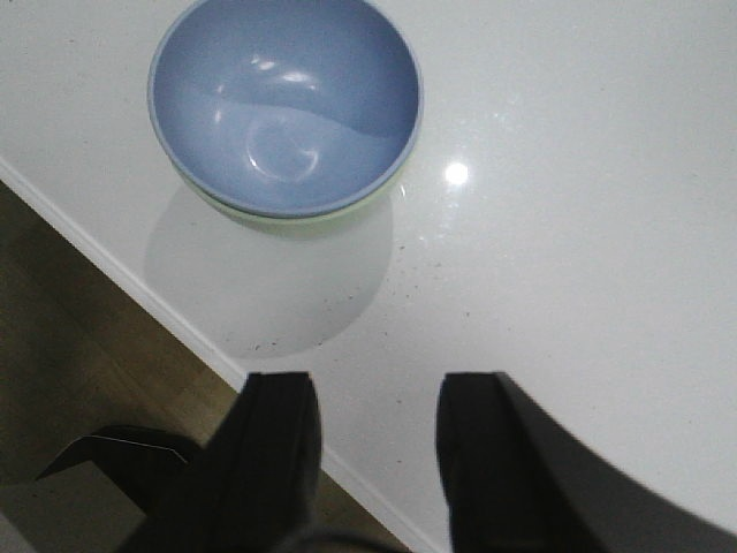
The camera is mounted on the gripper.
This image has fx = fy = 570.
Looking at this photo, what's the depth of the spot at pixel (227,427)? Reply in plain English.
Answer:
9.4 cm or so.
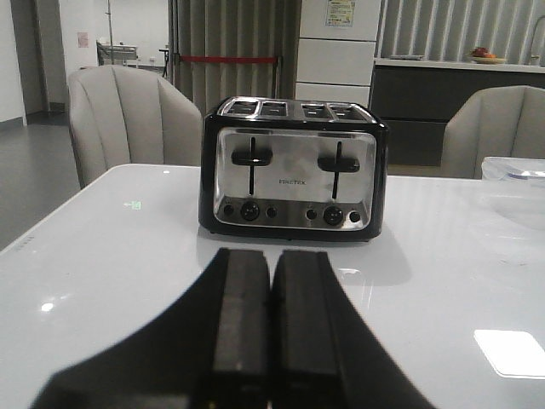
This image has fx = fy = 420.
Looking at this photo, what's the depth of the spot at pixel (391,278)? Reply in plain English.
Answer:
52.1 cm or so.
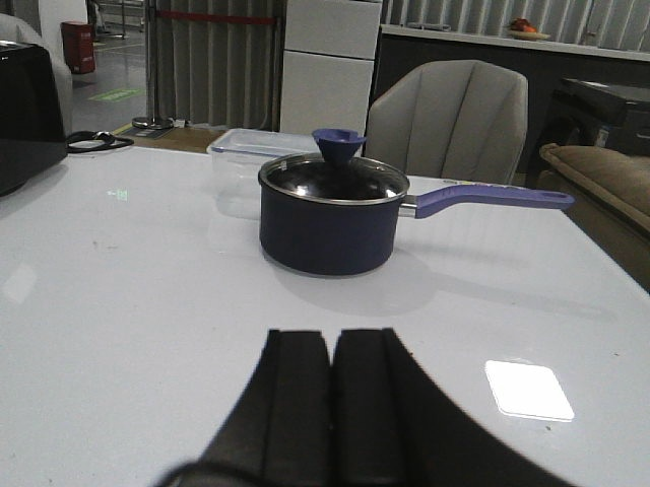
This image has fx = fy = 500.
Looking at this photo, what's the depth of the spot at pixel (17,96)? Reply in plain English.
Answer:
63.6 cm or so.
